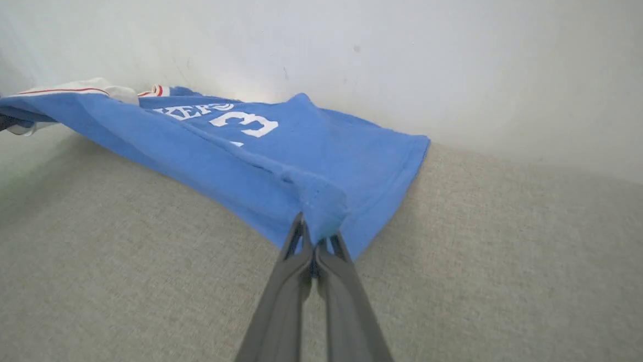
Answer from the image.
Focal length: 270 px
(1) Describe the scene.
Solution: A gripper is pinching part of a blue jersey with white lettering and red and white trim. The jersey lies on a grey-beige textured surface, stretching off to the left. A plain pale wall is behind it.
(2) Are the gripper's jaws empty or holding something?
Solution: They are holding a bunched-up bit of blue fabric.
(3) What's the z-distance of the wall at (459, 52) from the camera, in cm?
Solution: ~34.1 centimetres.
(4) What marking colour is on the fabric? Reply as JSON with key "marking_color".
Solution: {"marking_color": "white"}
